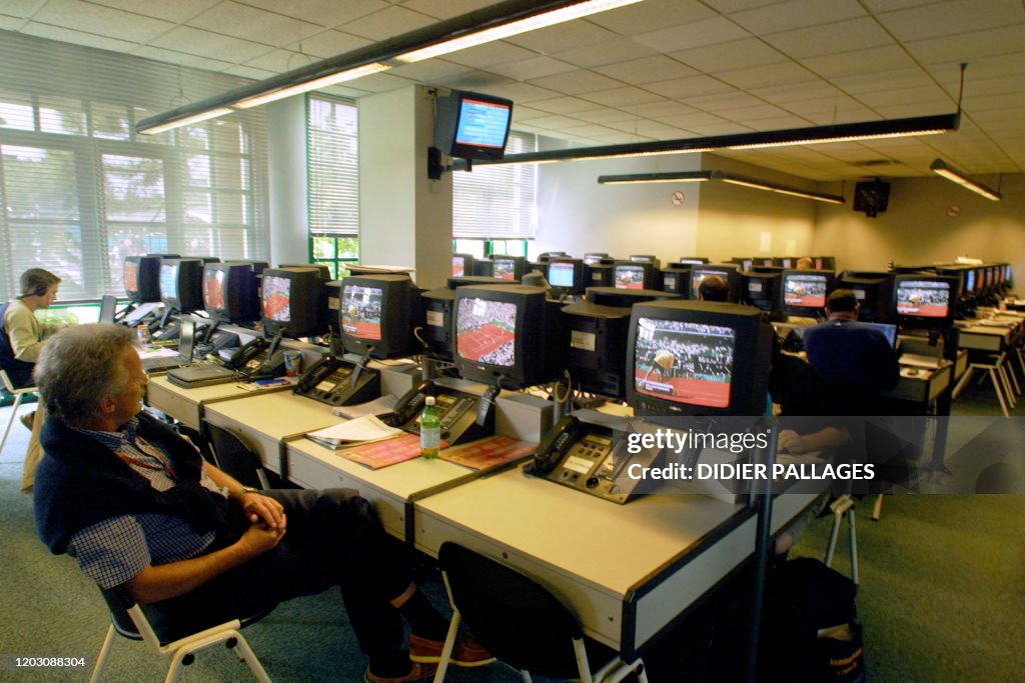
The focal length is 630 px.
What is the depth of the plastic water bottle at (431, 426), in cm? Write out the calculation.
Endpoints: (430, 395), (430, 457)
Real size ≈ 22.7 cm
Apparent size = 457 − 395 = 62 px
Depth = focal length × real size ÷ apparent size = 630 × 22.7 ÷ 62 = 230.7 cm
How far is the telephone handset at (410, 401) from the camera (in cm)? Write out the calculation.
Endpoints: (390, 422), (434, 384)
Real size ≈ 25.4 cm
Apparent size = √((434 − 390)² + (422 − 384)²) = 58 px
Depth = focal length × real size ÷ apparent size = 630 × 25.4 ÷ 58 = 275.9 cm
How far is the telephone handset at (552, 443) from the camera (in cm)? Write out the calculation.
Endpoints: (578, 419), (530, 475)
Real size ≈ 25.6 cm
Apparent size = √((578 − 530)² + (475 − 419)²) = 74 px
Depth = focal length × real size ÷ apparent size = 630 × 25.6 ÷ 74 = 217.9 cm
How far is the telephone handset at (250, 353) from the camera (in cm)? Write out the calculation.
Endpoints: (228, 368), (264, 338)
Real size ≈ 27.6 cm
Apparent size = √((264 − 228)² + (368 − 338)²) = 47 px
Depth = focal length × real size ÷ apparent size = 630 × 27.6 ÷ 47 = 370.0 cm
